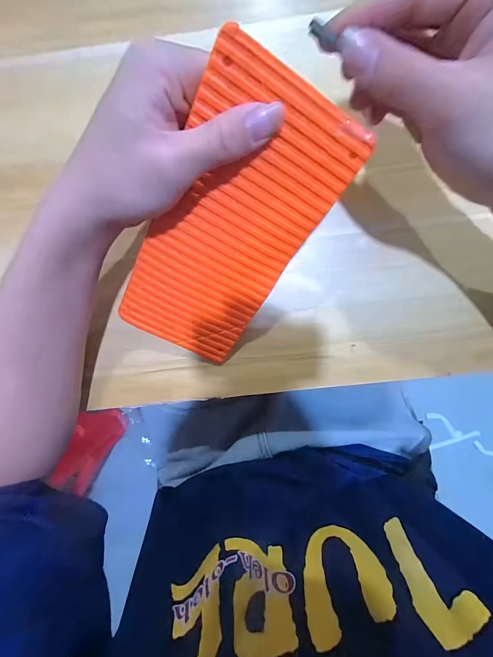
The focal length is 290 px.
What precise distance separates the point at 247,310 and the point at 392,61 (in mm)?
164

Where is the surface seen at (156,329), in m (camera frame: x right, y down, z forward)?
(-0.075, 0.001, 0.245)

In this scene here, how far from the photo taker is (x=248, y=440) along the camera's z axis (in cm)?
34.3

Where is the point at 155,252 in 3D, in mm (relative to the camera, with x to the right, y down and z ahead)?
(-66, -55, 209)

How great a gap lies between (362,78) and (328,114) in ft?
0.077

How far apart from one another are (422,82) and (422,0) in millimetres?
34

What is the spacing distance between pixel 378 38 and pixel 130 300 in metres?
0.216

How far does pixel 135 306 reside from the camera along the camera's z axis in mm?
234

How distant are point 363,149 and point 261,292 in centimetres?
11.1

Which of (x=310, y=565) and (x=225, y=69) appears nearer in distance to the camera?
(x=225, y=69)

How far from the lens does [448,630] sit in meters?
0.171

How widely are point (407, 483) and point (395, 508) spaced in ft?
0.155

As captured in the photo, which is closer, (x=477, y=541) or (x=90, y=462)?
(x=477, y=541)

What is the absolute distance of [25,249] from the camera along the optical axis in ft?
0.584

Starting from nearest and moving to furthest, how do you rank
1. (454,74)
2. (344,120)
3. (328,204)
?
(454,74), (344,120), (328,204)

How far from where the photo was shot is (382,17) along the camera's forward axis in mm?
142

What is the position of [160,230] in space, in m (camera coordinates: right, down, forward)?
(-0.059, -0.067, 0.200)

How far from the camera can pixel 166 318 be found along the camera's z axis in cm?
24.0

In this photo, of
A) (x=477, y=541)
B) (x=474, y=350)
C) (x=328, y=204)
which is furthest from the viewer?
(x=474, y=350)

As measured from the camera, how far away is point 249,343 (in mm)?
267

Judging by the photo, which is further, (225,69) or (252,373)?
(252,373)

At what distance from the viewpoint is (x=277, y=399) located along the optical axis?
390 millimetres

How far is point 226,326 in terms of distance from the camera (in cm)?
24.4
